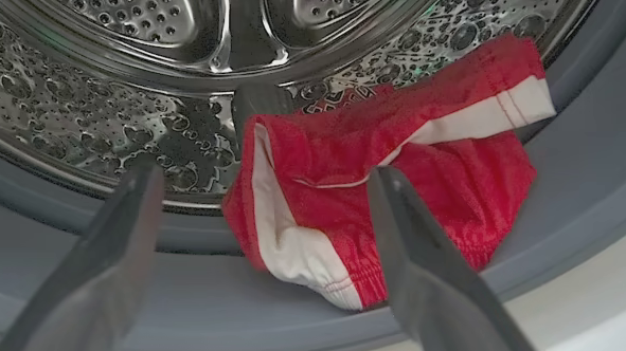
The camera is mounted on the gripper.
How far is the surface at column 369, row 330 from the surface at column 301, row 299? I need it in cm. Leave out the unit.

3.7

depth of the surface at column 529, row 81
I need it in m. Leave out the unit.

0.200

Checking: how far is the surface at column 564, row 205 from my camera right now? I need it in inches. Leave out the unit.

7.4

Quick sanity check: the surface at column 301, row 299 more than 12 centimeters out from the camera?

Yes.

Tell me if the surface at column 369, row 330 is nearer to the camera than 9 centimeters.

No.

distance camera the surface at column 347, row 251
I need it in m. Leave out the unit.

0.197

